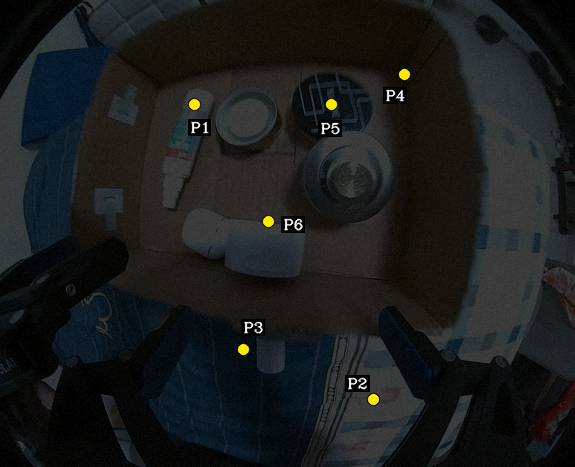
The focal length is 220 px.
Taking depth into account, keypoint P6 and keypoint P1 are 0.160 m apart.
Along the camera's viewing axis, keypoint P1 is 0.200 m out.
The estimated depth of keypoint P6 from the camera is 0.231 m.
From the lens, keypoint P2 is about 0.242 m away.
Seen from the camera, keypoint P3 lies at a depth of 0.259 m.
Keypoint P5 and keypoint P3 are 0.292 m apart.
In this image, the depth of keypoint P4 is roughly 0.177 m.
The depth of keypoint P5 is 0.177 m.
